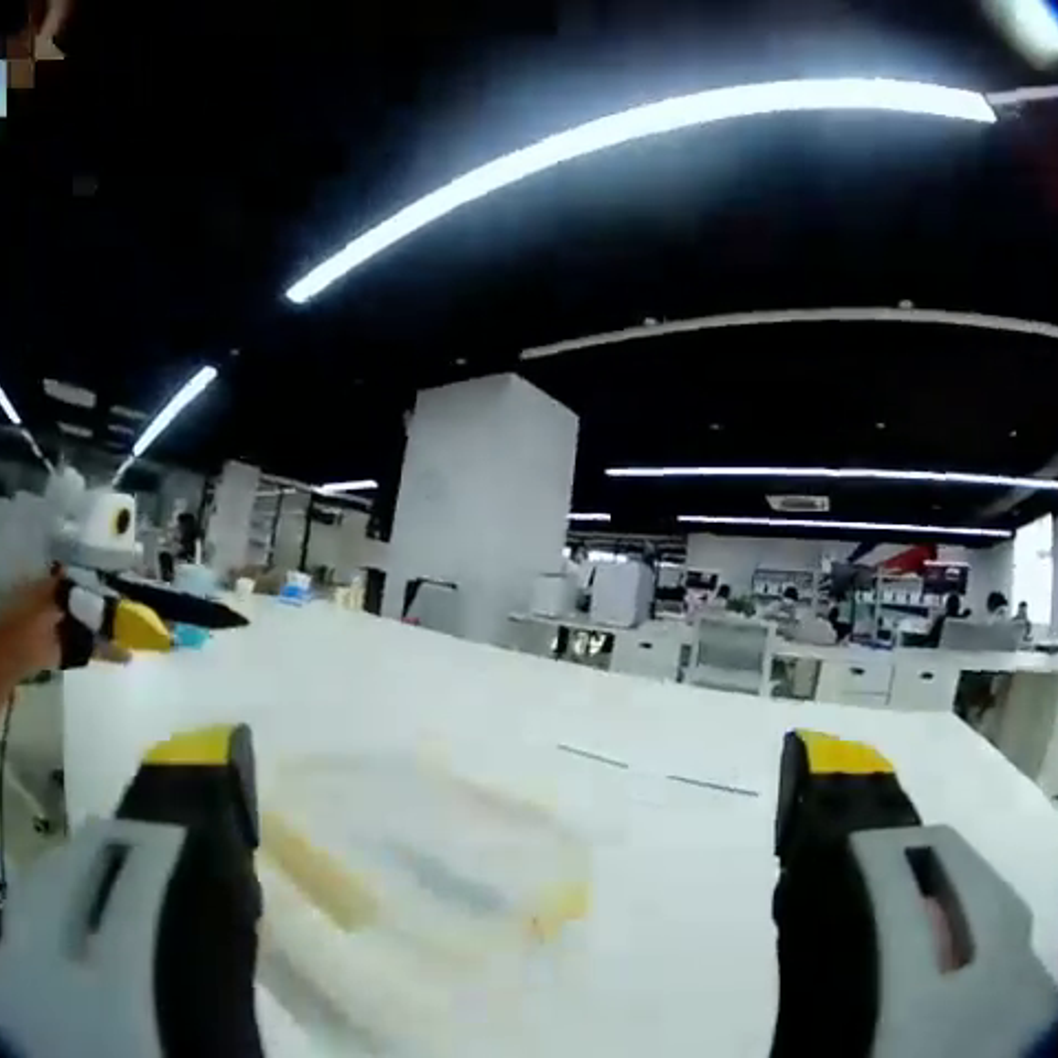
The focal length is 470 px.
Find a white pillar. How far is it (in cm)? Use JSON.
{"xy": [490, 457], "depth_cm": 346.6}
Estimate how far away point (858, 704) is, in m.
1.685
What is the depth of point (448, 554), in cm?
347.3
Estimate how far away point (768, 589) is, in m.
5.780
